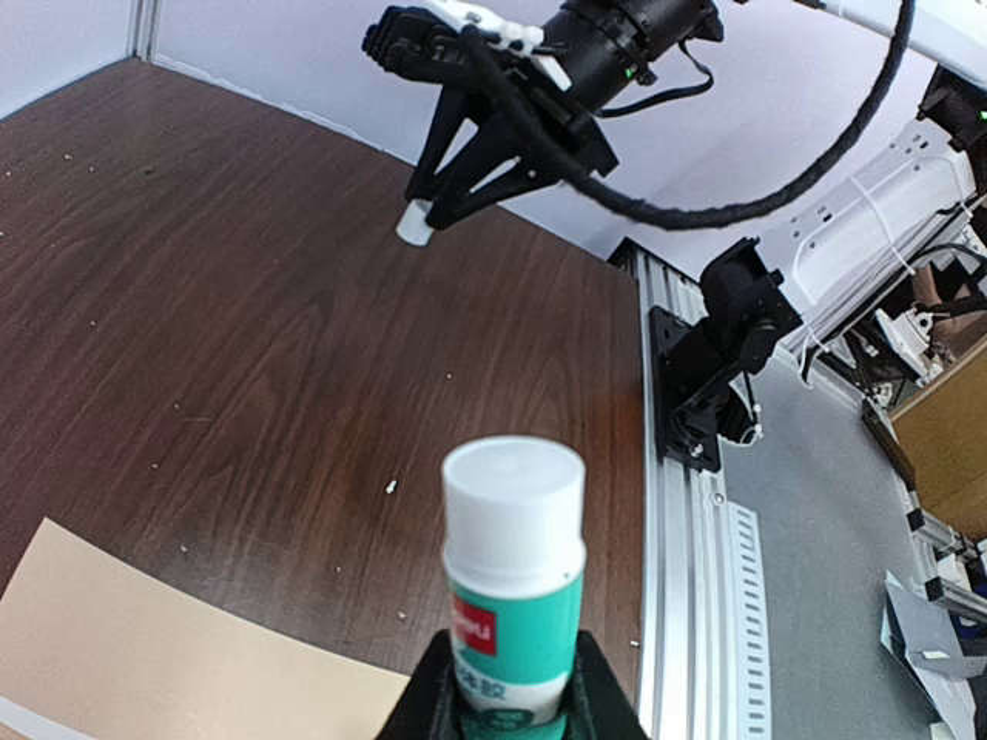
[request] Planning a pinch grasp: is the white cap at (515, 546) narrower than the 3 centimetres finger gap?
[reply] yes
